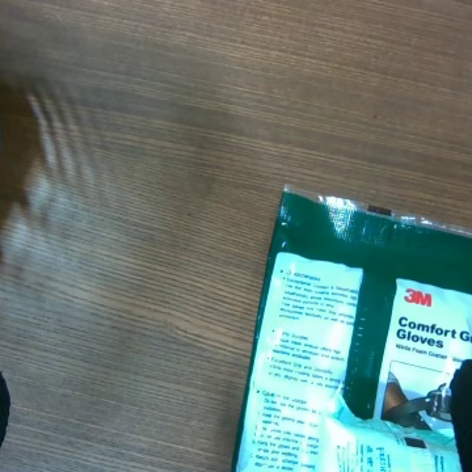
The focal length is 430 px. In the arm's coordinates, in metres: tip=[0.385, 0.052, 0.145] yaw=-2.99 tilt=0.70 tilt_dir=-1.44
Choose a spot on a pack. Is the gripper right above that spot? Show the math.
Pack: pixel (379, 302)
Where the gripper would land: (223, 361)
Offset right in the image ≈ 0.088 m
Offset up in the image ≈ 0.034 m
Image right, in the arm's axes = (cos(yaw), sin(yaw)) = (cos(-2.99), sin(-2.99)) = (-0.989, -0.151)
Image up, in the arm's axes = (-sin(yaw), cos(yaw)) = (0.151, -0.989)
Move = offset right × image right + offset up × image up = 0.088 × (-0.989, -0.151) + 0.034 × (0.151, -0.989) = (-0.082, -0.047) m
Target = tip + move = (0.385, 0.052) + (-0.082, -0.047) = (0.303, 0.005) m
Distance to move = √((-0.082)² + (-0.047)²) = 0.095 m
Lined up (within 0.02 m)? 0.095 ≥ 0.02, so no
